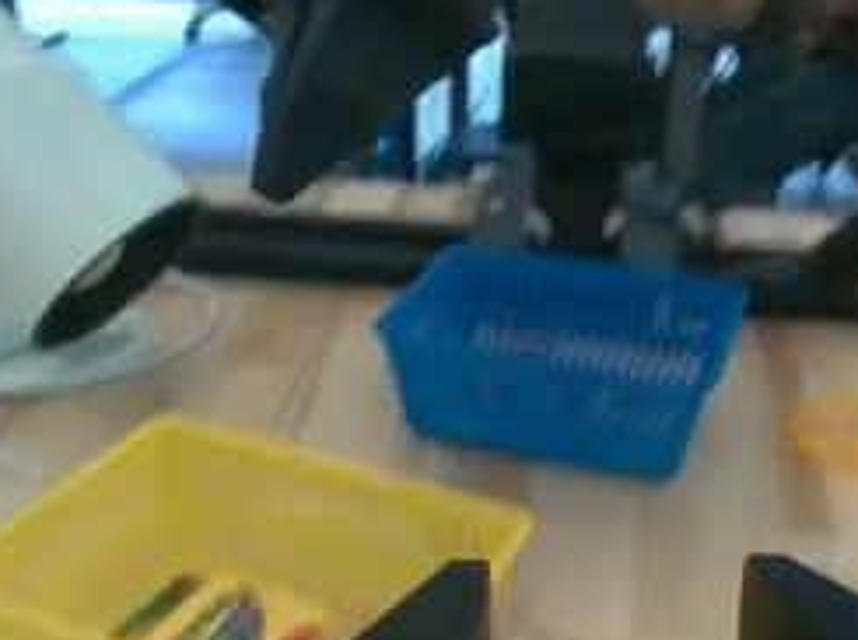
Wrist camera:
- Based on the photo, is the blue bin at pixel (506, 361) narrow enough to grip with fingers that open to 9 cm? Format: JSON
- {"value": false}
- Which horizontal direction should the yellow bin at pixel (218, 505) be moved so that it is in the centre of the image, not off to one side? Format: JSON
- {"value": "right"}
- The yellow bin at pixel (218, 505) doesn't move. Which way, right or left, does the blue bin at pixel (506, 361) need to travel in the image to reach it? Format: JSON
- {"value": "left"}
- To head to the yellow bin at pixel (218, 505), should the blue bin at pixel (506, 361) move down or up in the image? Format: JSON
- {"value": "down"}
